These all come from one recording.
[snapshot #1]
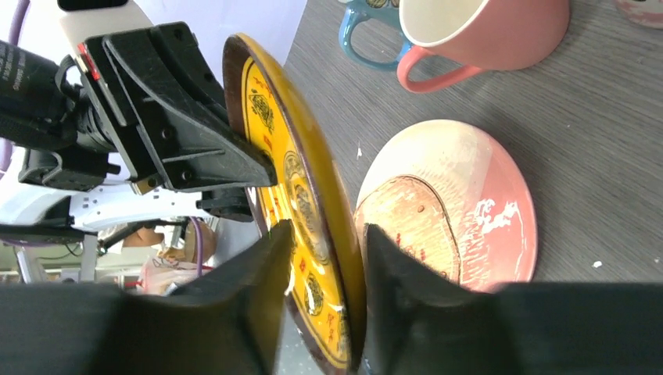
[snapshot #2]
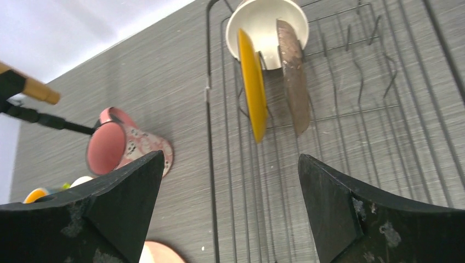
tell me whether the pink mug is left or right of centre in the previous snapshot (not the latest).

right

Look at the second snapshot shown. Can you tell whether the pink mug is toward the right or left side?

left

